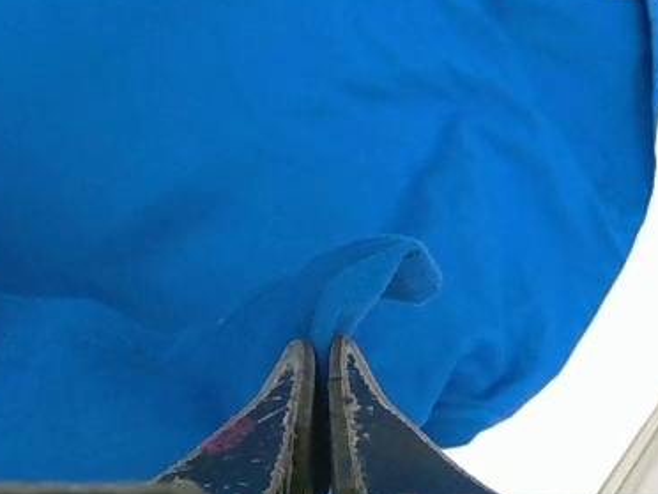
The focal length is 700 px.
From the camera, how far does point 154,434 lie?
0.201m

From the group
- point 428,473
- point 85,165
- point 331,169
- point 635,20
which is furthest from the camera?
point 635,20

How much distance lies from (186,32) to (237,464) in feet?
0.948

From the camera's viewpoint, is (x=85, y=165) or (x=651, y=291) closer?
(x=85, y=165)

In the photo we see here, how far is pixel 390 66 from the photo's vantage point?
378mm

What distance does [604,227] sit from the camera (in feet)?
1.278

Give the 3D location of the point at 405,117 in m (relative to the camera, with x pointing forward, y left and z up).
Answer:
(0.375, -0.041, 0.069)

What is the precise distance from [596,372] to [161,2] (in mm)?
320

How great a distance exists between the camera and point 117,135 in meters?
0.316

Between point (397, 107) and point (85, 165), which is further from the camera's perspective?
point (397, 107)

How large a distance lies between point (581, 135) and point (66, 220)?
0.927 feet

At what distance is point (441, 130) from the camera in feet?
1.247

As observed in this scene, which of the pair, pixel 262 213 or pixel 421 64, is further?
pixel 421 64

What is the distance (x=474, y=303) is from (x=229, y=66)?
168 millimetres

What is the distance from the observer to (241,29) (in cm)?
34.8

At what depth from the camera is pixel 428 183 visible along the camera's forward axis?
0.369 metres

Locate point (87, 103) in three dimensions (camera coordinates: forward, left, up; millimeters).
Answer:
(313, 108, 64)

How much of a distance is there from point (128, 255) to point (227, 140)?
0.239ft

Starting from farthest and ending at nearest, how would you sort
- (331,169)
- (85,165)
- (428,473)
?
(331,169)
(85,165)
(428,473)

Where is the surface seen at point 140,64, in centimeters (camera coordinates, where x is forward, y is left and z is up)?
(32.5, 8.7, 8.4)

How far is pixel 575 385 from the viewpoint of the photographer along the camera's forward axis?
1.337 feet

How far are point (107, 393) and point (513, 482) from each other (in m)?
0.255

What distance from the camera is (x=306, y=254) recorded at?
33.8 cm
